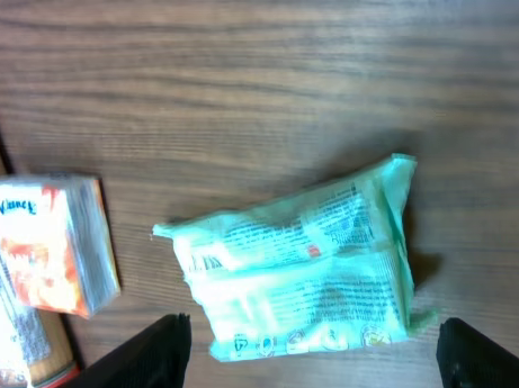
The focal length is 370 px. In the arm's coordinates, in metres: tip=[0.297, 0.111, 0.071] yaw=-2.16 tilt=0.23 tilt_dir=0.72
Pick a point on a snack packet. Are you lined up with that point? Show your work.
Snack packet: pixel (44, 209)
Where the gripper would land: (346, 241)
Gap right in the image ≈ -0.150 m
Gap up in the image ≈ -0.003 m
Image right, in the arm's axes = (cos(yaw), sin(yaw)) = (cos(-2.16), sin(-2.16)) = (-0.556, -0.831)
Image up, in the arm's axes = (-sin(yaw), cos(yaw)) = (0.831, -0.556)
Move = gap right × image right + gap up × image up = -0.150 × (-0.556, -0.831) + (-0.003) × (0.831, -0.556) = (0.081, 0.126) m
Target = tip + move = (0.297, 0.111) + (0.081, 0.126) = (0.378, 0.237) m
Distance to move = √(0.081² + 0.126²) = 0.150 m
Lined up (within 0.02 m)? 0.150 ≥ 0.02, so no
